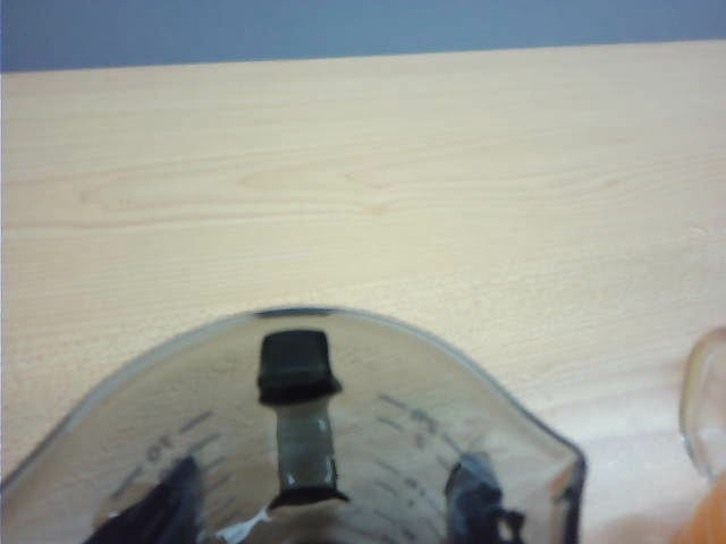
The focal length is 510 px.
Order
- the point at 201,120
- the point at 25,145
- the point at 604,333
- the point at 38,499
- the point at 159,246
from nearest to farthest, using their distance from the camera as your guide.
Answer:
1. the point at 38,499
2. the point at 604,333
3. the point at 159,246
4. the point at 25,145
5. the point at 201,120

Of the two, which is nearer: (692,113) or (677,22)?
(692,113)

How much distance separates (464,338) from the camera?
0.164 m

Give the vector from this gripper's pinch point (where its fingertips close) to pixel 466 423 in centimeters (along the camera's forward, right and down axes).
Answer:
(4.3, 3.4, 0.2)

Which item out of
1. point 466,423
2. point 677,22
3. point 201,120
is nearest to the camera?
point 466,423

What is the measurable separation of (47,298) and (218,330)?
0.061 meters

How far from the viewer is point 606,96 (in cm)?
37.1

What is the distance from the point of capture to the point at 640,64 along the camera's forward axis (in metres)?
0.447

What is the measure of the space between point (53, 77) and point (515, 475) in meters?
0.380

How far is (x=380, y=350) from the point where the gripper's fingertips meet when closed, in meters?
0.067

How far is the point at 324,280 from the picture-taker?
18.5cm

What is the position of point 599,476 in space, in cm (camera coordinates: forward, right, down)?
(12.7, 5.6, 5.0)

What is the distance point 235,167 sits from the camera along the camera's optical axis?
25.5 cm

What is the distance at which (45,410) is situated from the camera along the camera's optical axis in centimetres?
13.5

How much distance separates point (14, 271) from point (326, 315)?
0.366 feet

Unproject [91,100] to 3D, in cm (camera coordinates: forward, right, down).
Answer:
(31.9, -17.3, -10.7)

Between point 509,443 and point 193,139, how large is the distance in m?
0.228

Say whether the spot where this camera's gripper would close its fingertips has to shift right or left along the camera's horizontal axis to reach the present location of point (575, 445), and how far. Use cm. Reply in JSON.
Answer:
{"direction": "right", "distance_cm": 6.2}

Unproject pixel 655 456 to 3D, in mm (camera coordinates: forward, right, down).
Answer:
(133, 72, 47)

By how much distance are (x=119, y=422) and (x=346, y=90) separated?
0.285 meters

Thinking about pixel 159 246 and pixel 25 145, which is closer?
pixel 159 246

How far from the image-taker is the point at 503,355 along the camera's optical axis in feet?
0.522

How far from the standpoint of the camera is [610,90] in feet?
1.259

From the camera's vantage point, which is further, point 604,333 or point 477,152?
point 477,152

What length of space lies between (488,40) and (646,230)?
290 mm

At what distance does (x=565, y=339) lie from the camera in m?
0.166
